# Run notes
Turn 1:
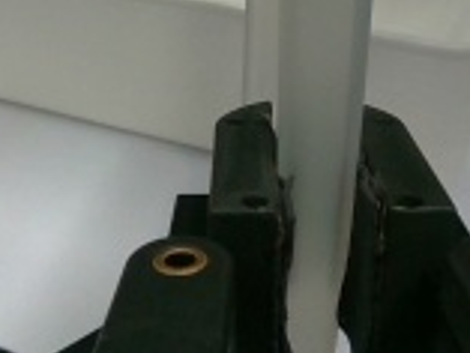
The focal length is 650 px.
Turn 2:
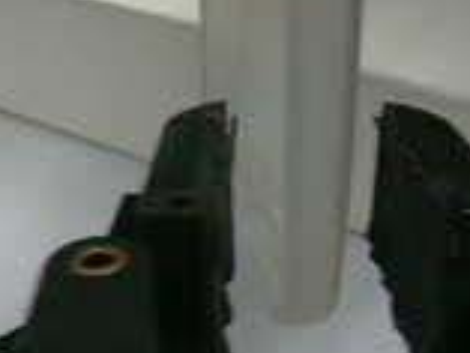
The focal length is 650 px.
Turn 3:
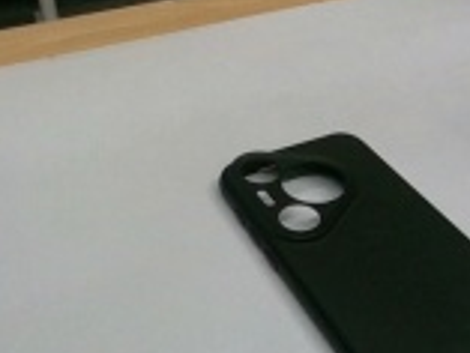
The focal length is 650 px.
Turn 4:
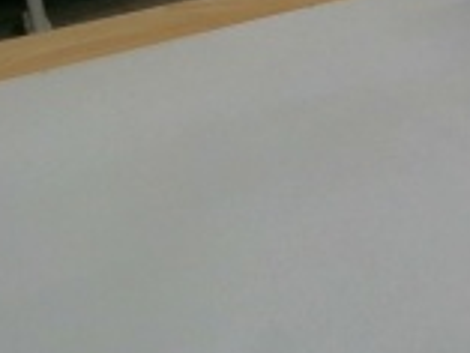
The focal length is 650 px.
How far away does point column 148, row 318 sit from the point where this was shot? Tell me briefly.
Close to 26.0 centimeters.
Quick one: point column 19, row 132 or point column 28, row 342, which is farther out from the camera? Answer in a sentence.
My answer is point column 19, row 132.
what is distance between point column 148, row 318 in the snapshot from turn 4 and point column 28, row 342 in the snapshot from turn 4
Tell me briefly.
Around 4.6 centimeters, point to point.
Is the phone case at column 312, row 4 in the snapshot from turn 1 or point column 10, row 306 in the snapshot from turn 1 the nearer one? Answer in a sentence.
That would be the phone case at column 312, row 4 in the snapshot from turn 1.
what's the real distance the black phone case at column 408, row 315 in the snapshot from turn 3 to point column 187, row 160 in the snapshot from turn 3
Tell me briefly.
Around 13.7 centimeters.
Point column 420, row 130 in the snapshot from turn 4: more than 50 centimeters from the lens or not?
no
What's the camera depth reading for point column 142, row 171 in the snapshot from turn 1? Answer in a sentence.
That's 31.4 centimeters.
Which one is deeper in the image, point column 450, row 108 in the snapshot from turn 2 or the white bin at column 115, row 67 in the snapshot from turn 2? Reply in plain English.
The white bin at column 115, row 67 in the snapshot from turn 2, by depth.
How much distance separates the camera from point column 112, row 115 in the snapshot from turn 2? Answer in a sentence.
It's roughly 29.5 centimeters from the lens.
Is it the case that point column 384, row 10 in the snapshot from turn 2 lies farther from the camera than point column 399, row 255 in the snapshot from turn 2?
yes
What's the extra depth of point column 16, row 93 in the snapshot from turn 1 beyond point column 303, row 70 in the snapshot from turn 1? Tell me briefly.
Roughly 26.5 centimeters.
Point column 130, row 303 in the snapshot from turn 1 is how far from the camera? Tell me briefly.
6.7 centimeters or so.
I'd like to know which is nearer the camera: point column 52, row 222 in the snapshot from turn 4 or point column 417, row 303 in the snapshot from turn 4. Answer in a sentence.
Point column 417, row 303 in the snapshot from turn 4 is closer to the camera.
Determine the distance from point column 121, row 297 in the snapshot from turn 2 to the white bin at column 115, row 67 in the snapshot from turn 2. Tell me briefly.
Around 21.2 centimeters.
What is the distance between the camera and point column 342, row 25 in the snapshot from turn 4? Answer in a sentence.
It's about 45.3 centimeters away.
